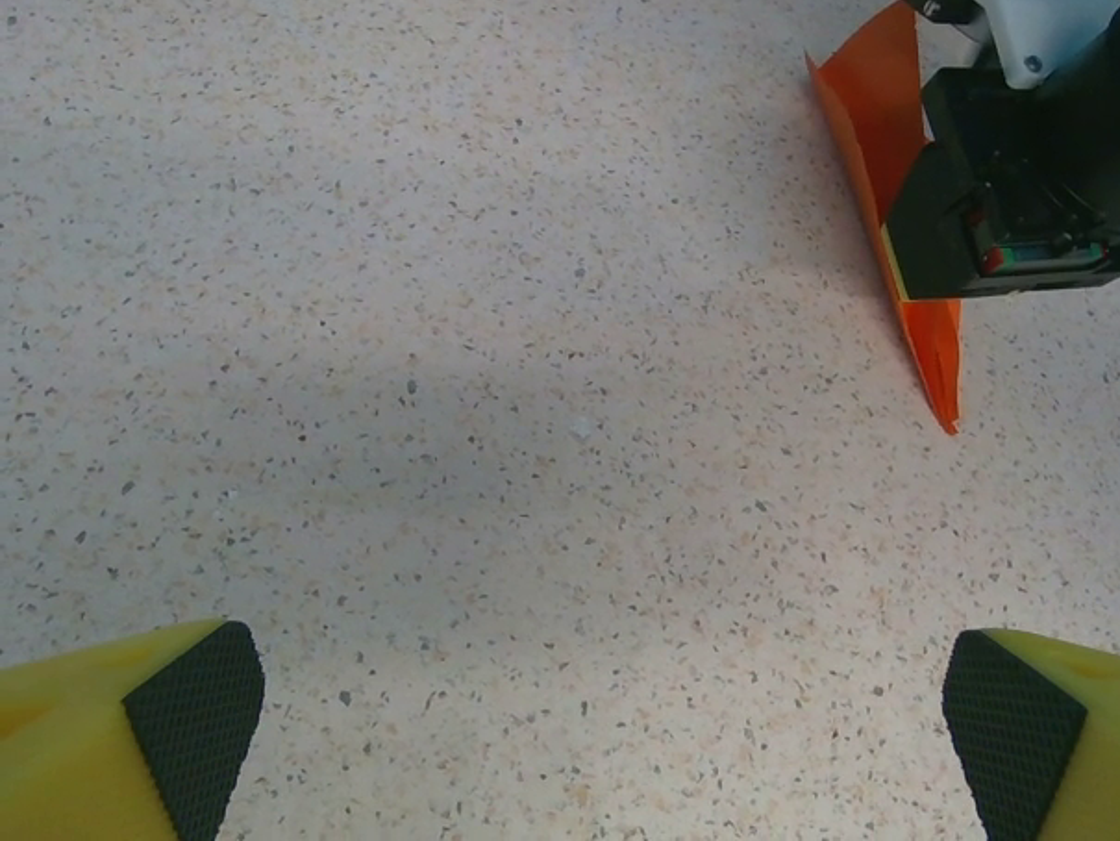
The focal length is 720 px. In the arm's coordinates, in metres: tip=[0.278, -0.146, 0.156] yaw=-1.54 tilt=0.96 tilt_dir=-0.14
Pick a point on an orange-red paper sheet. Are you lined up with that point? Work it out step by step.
Orange-red paper sheet: at (871, 86)
Where the gripper would land, going straight down: (492, 716)
Offset right in the picture: about 0.150 m
Offset up in the picture: about 0.265 m
Picture right, in the arm's axes = (cos(yaw), sin(yaw)) = (cos(-1.54), sin(-1.54)) = (0.031, -1.000)
Picture up, in the arm's axes = (-sin(yaw), cos(yaw)) = (1.000, 0.031)
Move = offset right * picture right + offset up * picture up = 0.150 * (0.031, -1.000) + 0.265 * (1.000, 0.031) = (0.270, -0.142) m
Target = tip + move = (0.278, -0.146) + (0.270, -0.142) = (0.548, -0.288) m
Distance to move = sqrt(0.270^2 + (-0.142)^2) = 0.305 m
Lined up (within 0.02 m)? 0.305 >= 0.02, so no
